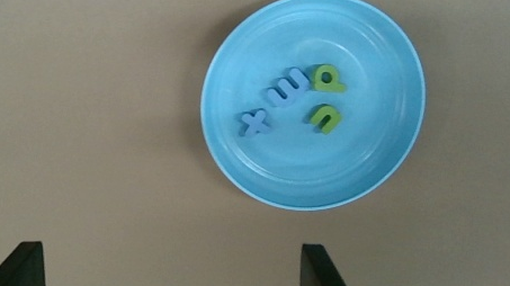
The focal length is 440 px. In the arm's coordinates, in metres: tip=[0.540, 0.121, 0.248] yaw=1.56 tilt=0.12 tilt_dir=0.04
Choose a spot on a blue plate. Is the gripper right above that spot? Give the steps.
Blue plate: pixel (304, 141)
Where the gripper would land: (186, 114)
Error right in the image ≈ 0.111 m
Error up in the image ≈ -0.029 m
Image right, in the arm's axes = (cos(yaw), sin(yaw)) = (cos(1.56), sin(1.56)) = (0.011, 1.000)
Image up, in the arm's axes = (-sin(yaw), cos(yaw)) = (-1.000, 0.011)
Move = error right × image right + error up × image up = 0.111 × (0.011, 1.000) + (-0.029) × (-1.000, 0.011) = (0.030, 0.111) m
Target = tip + move = (0.540, 0.121) + (0.030, 0.111) = (0.570, 0.232) m
Length of the move = √(0.030² + 0.111²) = 0.115 m
Lined up (within 0.02 m)? 0.115 ≥ 0.02, so no
